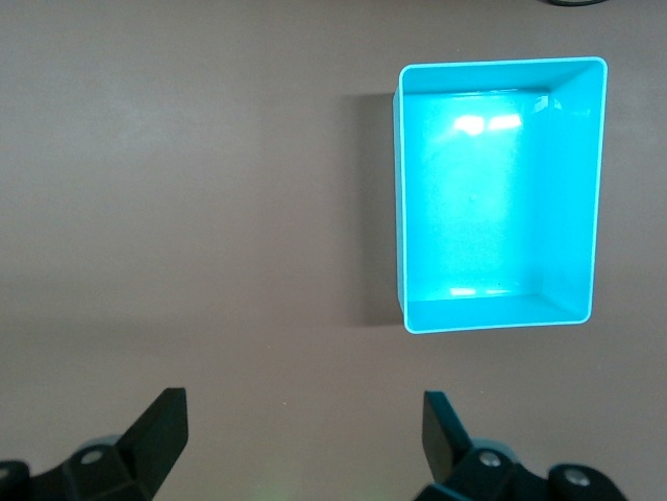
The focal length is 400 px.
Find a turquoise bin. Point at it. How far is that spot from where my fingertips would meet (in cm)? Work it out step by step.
Where the fingertips would meet: at (309, 399), depth: about 16.4 cm
Turquoise bin: at (498, 138), depth: about 57.6 cm
Ahead = object depth - fingertip depth = 57.6 - 16.4 = 41.2 cm
Right of the fingertips: about 24.4 cm
Down from the fingertips: about -22.3 cm
Distance = sqrt(ahead^2 + right^2 + down^2) = sqrt(41.2^2 + 24.4^2 + (-22.3)^2) = 52.8 cm
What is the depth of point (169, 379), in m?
0.625
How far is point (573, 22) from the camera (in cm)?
55.1
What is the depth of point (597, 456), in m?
0.671
